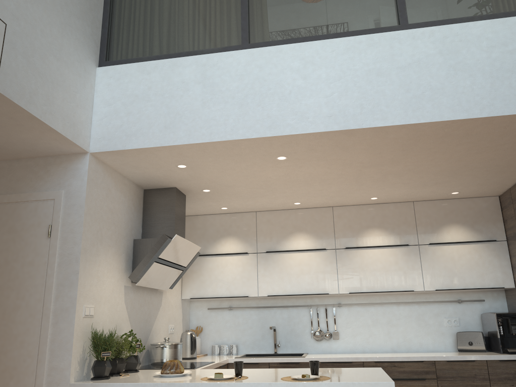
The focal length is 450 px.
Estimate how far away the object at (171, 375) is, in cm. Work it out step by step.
Edge pixels: (155, 374), (191, 374)
Actual size ≈ 24.8 cm
Size in pixels = 191 − 155 = 36 px
Depth = focal length × actual size / size in pixels = 450 × 24.8 / 36 = 310.0 cm
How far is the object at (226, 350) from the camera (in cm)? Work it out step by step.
Edge pixels: (211, 350), (237, 350)
Actual size ≈ 28.6 cm
Size in pixels = 237 − 211 = 26 px
Depth = focal length × actual size / size in pixels = 450 × 28.6 / 26 = 495.0 cm
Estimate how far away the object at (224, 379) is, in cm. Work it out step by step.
Edge pixels: (200, 379), (248, 378)
Actual size ≈ 30.2 cm
Size in pixels = √((248 − 200)² + (379 − 378)²) = 48 px
Depth = focal length × actual size / size in pixels = 450 × 30.2 / 48 = 283.1 cm
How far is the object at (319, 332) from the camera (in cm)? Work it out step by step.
Edge pixels: (325, 307), (325, 339)
Actual size ≈ 35.0 cm
Size in pixels = 339 − 307 = 32 px
Depth = focal length × actual size / size in pixels = 450 × 35.0 / 32 = 492.2 cm
